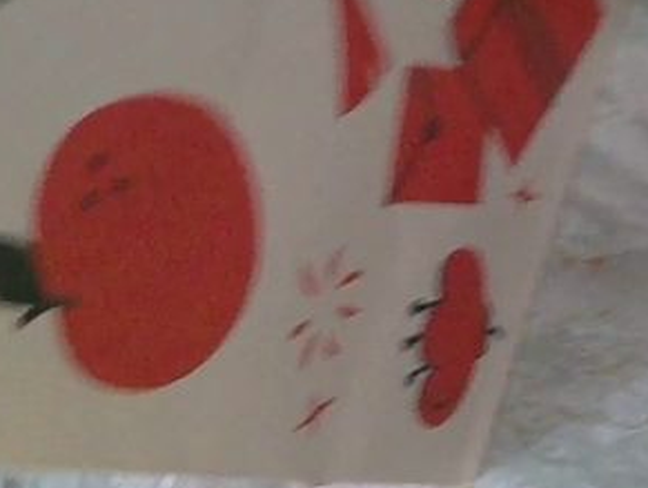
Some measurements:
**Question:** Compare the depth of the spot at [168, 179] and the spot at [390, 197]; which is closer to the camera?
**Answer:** the spot at [168, 179]

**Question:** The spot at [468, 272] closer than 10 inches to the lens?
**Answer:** yes

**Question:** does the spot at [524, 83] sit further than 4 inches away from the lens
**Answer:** yes

